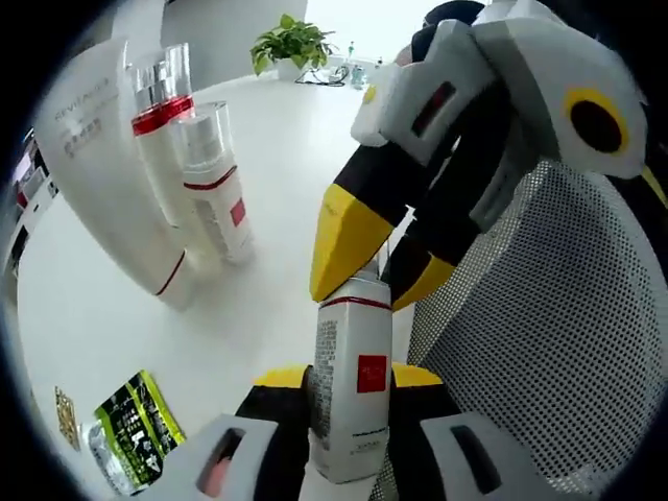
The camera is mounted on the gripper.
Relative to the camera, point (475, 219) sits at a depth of nine centimetres.
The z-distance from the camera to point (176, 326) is thirteen centimetres.
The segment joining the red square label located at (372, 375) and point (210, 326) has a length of twelve centimetres.
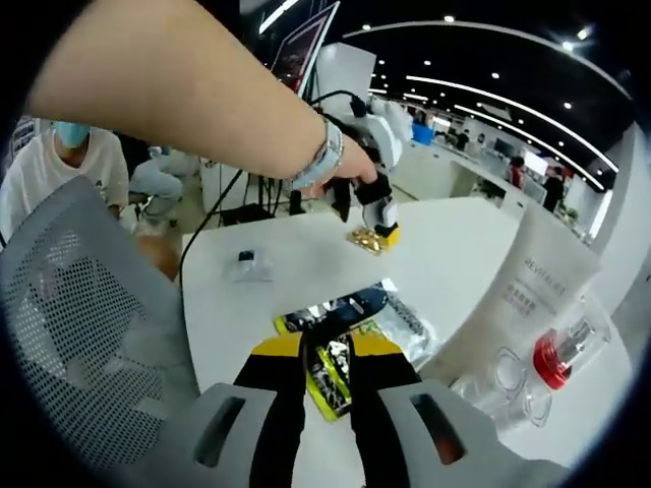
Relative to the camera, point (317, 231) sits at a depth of thirty-six centimetres.
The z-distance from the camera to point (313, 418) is thirteen centimetres.
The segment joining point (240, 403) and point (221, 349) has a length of fifteen centimetres.
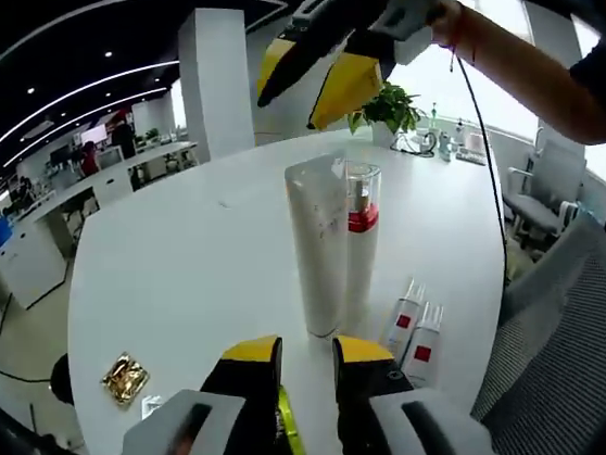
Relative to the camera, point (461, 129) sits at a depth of one hundred sixteen centimetres.
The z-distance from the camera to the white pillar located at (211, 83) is two hundred seventeen centimetres.
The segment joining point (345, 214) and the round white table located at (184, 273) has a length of thirty centimetres.
